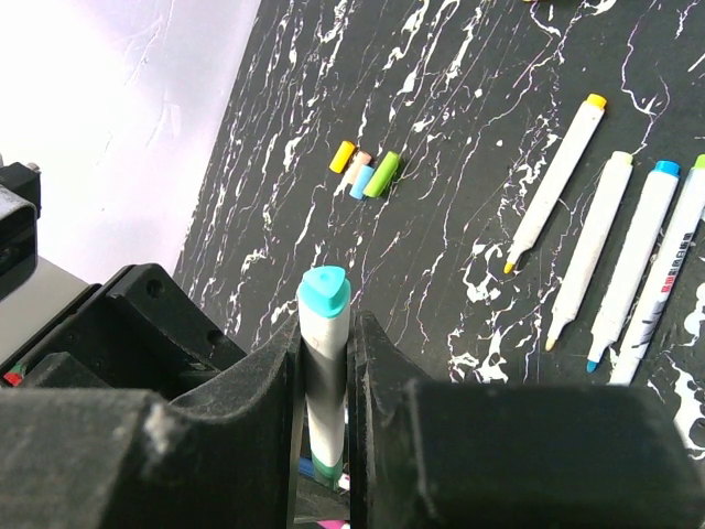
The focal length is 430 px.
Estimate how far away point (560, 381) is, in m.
0.238
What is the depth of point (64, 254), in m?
0.679
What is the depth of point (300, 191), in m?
0.481
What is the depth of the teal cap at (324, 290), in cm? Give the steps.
True span ≈ 1.3 cm
Edge pixels: (324, 266), (324, 316)
Apparent span = 316 - 266 = 50 px
Depth = focal length * true span / apparent span = 430 * 1.3 / 50 = 11.2 cm
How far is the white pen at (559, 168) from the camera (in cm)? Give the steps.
True span ≈ 11.1 cm
Edge pixels: (506, 272), (598, 96)
Apparent span = sqrt((598 - 506)^2 + (272 - 96)^2) = 199 px
Depth = focal length * true span / apparent span = 430 * 11.1 / 199 = 24.0 cm
